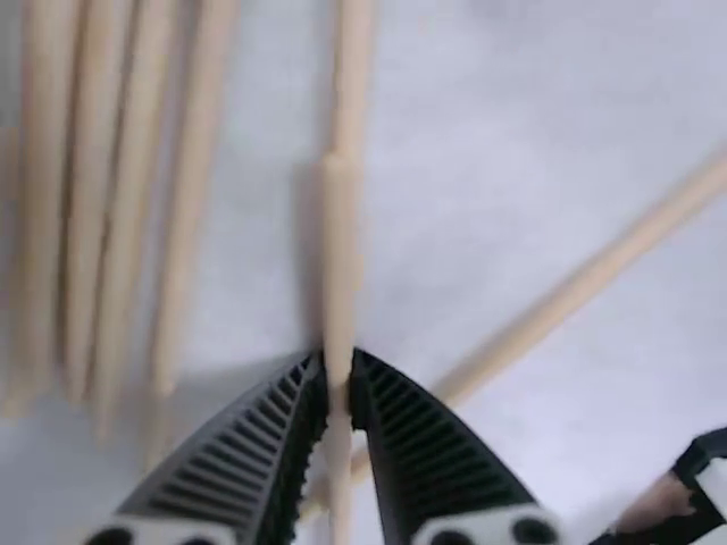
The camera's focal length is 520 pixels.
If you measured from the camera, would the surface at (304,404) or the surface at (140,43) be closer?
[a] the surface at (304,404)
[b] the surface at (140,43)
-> b
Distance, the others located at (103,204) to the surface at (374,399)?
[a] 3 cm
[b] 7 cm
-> b
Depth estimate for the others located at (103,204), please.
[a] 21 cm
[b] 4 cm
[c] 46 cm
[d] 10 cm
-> d
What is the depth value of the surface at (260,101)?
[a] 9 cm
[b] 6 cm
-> a
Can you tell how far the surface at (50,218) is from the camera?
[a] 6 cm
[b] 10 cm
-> b
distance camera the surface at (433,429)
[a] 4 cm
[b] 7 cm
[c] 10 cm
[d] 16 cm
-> c
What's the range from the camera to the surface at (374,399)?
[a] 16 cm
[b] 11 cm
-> b
